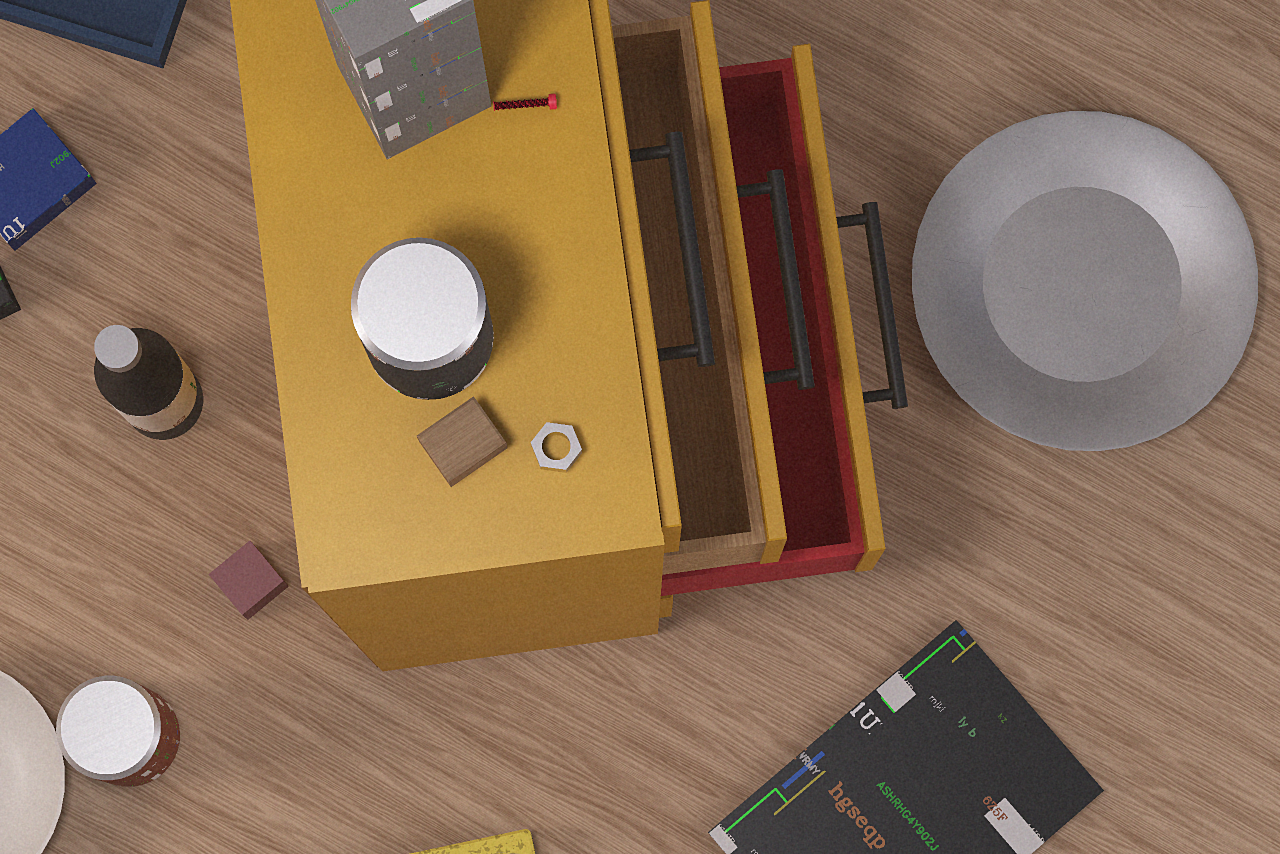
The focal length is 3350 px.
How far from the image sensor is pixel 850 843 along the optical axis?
2.453m

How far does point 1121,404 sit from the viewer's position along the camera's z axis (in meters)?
2.500

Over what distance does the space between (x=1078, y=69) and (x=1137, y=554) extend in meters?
0.373

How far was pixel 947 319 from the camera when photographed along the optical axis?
2507mm

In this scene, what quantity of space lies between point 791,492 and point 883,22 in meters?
0.418

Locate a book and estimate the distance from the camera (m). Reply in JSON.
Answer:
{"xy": [921, 770], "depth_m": 2.461}

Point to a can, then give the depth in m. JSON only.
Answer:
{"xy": [117, 731], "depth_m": 2.364}

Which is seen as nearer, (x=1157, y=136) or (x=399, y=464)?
(x=399, y=464)

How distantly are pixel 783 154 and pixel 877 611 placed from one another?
35.7 centimetres

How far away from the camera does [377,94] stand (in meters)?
1.815

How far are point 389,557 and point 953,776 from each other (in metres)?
0.681

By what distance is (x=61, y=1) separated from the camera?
255.4cm

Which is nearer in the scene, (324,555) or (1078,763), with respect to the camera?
(324,555)

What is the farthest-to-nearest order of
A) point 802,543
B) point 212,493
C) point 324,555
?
point 212,493, point 802,543, point 324,555

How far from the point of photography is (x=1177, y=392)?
2.498 meters

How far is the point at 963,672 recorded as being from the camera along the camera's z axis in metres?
2.472

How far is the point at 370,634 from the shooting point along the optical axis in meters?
2.199

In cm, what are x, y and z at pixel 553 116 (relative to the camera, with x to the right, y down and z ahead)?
(-5.1, -18.2, 196.0)

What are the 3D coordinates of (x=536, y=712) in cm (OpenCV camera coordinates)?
(-7.6, 21.1, 247.6)
